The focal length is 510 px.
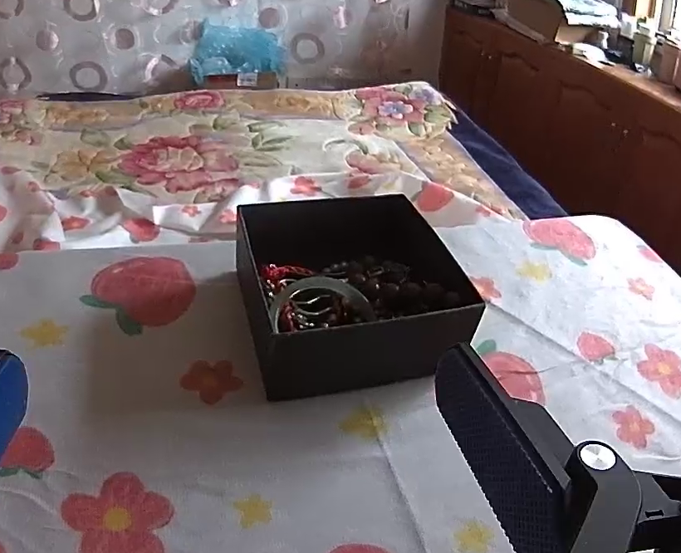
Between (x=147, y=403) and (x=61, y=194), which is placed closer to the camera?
(x=147, y=403)

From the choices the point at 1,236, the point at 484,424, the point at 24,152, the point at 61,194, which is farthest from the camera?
the point at 24,152

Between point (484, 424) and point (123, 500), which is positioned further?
point (123, 500)

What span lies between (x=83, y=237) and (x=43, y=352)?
570 millimetres

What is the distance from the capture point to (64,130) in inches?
44.05

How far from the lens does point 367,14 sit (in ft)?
6.484

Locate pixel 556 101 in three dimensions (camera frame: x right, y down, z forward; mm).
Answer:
(783, -573, 1615)

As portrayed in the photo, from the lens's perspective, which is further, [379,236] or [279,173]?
[279,173]

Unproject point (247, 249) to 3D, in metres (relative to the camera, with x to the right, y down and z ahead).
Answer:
(-0.056, -0.016, 0.308)

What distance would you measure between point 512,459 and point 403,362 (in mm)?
217

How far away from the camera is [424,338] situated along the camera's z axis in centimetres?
28.9

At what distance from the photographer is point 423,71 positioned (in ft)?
7.358

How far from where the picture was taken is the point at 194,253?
0.385 meters

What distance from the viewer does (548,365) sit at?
0.335 m

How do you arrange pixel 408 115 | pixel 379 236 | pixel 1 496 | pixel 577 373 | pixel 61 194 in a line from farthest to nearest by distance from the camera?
pixel 408 115
pixel 61 194
pixel 379 236
pixel 577 373
pixel 1 496

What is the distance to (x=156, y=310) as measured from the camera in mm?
329

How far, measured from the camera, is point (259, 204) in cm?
34.2

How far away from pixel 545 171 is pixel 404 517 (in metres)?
1.722

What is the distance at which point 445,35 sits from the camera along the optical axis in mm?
2158

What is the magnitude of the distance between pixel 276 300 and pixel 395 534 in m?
0.155

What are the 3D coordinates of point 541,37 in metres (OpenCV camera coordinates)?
(0.774, -0.819, 1.617)

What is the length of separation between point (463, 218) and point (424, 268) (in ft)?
1.774

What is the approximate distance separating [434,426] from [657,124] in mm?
1376
